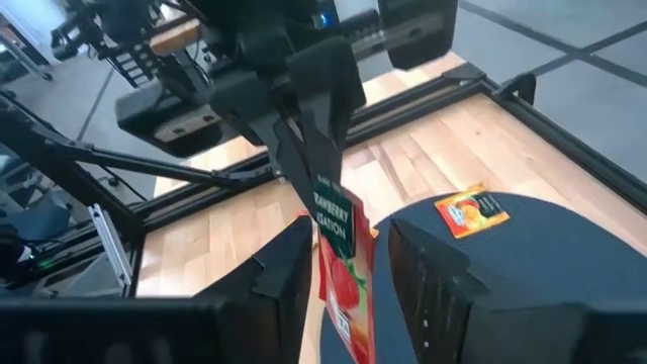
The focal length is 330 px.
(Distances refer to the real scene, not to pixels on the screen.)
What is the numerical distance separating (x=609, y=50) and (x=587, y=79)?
29.4 cm

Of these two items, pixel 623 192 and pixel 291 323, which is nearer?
pixel 291 323

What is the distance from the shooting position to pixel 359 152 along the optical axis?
2.005ft

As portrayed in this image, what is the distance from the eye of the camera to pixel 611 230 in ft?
1.26

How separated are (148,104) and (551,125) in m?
0.55

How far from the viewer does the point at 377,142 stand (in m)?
0.61

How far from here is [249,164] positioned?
0.65 meters

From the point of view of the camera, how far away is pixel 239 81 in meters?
0.16

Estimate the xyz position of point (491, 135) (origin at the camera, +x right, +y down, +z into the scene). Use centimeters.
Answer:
(27.7, -7.6, 53.8)

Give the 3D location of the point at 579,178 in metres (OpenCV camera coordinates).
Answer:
(0.348, -0.005, 0.440)

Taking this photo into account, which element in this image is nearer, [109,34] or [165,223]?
[165,223]

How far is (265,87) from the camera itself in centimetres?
16.0

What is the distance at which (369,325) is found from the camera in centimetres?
12.1

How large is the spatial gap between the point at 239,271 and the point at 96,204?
0.62m

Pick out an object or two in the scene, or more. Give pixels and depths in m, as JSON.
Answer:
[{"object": "orange packet", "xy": [470, 211], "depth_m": 0.457}]

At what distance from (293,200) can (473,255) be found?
300 millimetres

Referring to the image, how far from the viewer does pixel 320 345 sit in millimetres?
399

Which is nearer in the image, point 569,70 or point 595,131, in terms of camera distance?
point 595,131
